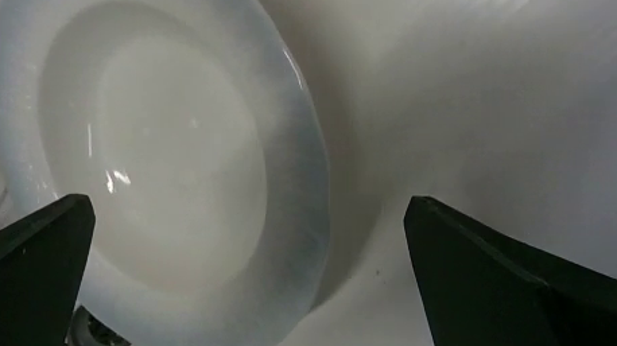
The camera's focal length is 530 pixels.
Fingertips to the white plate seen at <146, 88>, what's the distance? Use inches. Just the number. 4.2
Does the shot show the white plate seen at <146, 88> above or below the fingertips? above
